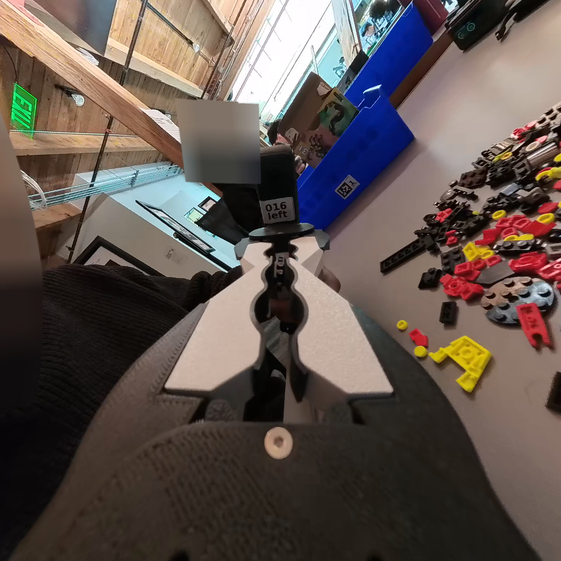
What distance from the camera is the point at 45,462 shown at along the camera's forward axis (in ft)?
0.609

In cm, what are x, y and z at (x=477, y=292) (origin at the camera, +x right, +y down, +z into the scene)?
(13.1, 0.8, 15.6)

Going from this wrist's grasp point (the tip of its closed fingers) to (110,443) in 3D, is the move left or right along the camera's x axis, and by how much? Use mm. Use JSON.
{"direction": "left", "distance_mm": 38}

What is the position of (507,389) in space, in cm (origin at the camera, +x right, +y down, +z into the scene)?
(11.5, 5.5, 11.9)

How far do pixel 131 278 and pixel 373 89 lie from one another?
1.780 ft

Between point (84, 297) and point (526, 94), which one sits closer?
point (526, 94)

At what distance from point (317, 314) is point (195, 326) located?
0.045 metres

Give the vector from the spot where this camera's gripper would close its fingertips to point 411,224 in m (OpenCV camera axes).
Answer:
(0.151, -0.051, 0.120)

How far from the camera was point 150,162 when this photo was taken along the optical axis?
15.856 feet

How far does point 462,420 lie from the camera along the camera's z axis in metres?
0.126

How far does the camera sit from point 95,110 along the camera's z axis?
3.195 metres

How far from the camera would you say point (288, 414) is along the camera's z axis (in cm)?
25.3

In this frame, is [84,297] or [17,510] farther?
[84,297]

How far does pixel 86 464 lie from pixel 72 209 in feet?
16.405

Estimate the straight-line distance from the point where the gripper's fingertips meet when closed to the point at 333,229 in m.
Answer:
0.359

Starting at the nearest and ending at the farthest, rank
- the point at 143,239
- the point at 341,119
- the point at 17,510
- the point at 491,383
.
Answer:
1. the point at 491,383
2. the point at 17,510
3. the point at 341,119
4. the point at 143,239

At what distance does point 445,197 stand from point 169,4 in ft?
16.470

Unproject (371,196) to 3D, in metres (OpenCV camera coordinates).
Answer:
(0.163, -0.152, 0.423)

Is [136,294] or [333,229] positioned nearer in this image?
[136,294]

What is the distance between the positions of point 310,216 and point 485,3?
437mm

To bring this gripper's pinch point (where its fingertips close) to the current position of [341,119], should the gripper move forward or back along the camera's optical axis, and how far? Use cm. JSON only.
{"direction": "forward", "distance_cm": 34.6}

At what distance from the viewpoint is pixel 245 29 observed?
174.54 inches

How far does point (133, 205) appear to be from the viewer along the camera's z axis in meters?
3.842

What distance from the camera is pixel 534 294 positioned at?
0.429 ft

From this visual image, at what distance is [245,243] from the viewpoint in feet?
0.793

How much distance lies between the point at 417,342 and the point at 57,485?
295 millimetres

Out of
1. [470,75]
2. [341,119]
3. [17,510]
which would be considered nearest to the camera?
[17,510]
